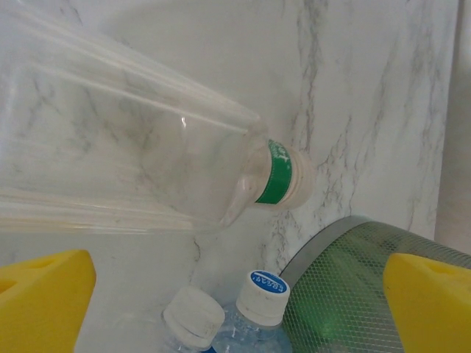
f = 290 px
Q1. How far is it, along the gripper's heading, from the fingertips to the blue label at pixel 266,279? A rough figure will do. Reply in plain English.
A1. Projected onto the approach axis, the distance from the fingertips to the blue label at pixel 266,279 comes to 63 mm.

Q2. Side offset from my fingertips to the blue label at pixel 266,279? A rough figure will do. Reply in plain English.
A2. Relative to the jaws, the side-to-side position of the blue label at pixel 266,279 is 19 mm to the right.

